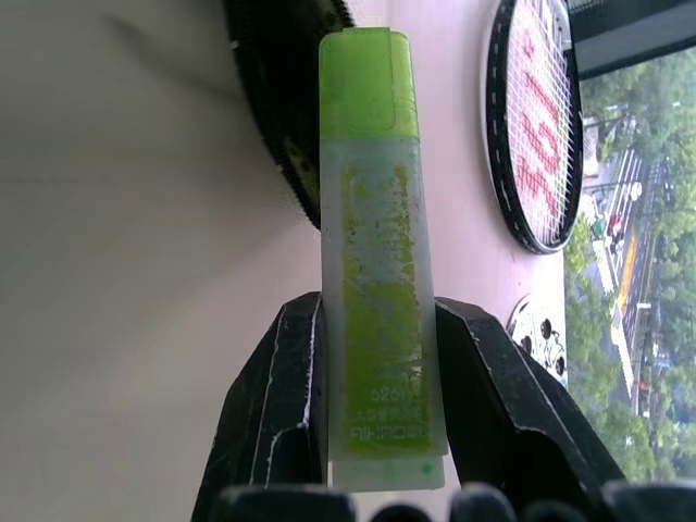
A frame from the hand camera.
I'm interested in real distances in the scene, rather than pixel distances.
Question: What's the spatial distance between the spot at column 355, row 85 and the spot at column 423, row 337? A rough figure will do.
Answer: ~2 inches

Question: Looking at this photo, what's the depth of the spot at column 355, row 85? A rough figure will do.
Answer: ~4 inches

Question: Compute the depth of the spot at column 432, row 382 in camera coordinates. A rough figure will do.
Answer: ~3 inches

Question: Range to the spot at column 401, row 372? A rough figure will do.
Answer: ~3 inches

Question: What is the distance between the camera and the spot at column 393, row 393? A rough figure will do.
Answer: ~3 inches

